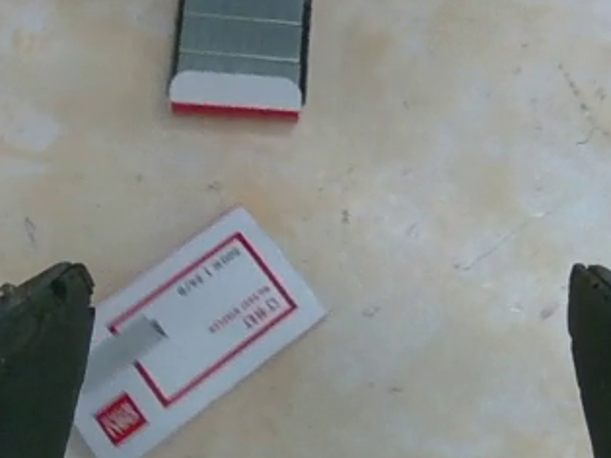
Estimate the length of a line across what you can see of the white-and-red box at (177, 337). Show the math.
Physical span ≈ 3.9 cm
Edges: (134, 280), (219, 394)
Span in the image = sqrt((219 - 134)^2 + (394 - 280)^2) = 142 px
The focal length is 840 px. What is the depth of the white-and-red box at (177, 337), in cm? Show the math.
Distance = focal length * physical span / span in the image = 840 * 3.9 / 142 = 23.1 cm
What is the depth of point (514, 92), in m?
0.26
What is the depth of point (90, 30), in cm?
26.0
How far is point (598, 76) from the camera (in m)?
0.27
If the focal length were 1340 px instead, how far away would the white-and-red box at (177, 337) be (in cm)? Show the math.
Distance = focal length * physical span / span in the image = 1340 * 3.9 / 142 = 36.8 cm
